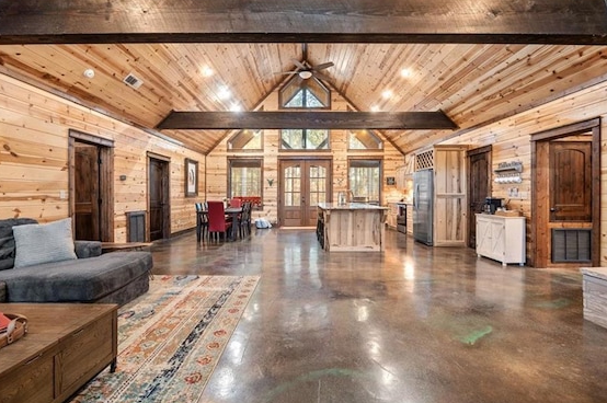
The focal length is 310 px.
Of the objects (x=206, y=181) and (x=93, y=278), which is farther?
(x=206, y=181)

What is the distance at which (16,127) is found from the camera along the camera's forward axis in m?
3.58

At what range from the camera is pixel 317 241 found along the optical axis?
296 inches

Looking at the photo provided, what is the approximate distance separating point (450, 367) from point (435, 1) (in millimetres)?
3026

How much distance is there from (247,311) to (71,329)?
5.16 feet

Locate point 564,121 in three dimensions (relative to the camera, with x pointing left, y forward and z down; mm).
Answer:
(-3635, 4319, -1122)

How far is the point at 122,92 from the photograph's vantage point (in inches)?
200

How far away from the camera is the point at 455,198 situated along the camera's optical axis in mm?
6855

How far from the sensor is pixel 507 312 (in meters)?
3.01

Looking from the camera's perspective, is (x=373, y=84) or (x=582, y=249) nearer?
(x=582, y=249)

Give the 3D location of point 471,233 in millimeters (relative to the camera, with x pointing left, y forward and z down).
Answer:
(-3629, 6673, 697)

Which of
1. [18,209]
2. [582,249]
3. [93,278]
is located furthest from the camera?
[582,249]

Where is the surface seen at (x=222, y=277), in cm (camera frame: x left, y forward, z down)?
(111, 420, 104)

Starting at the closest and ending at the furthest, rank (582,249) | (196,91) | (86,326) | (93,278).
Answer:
(86,326)
(93,278)
(582,249)
(196,91)

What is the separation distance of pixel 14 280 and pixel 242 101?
24.3 ft

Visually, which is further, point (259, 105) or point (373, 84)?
point (259, 105)

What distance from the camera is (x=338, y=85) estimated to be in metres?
9.60

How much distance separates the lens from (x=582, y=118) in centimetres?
405

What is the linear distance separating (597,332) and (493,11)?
2.93 metres

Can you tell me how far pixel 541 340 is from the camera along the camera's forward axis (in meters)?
2.44

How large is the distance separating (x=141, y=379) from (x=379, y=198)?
9.72 metres

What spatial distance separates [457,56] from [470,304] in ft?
12.0

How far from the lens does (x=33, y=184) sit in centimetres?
380
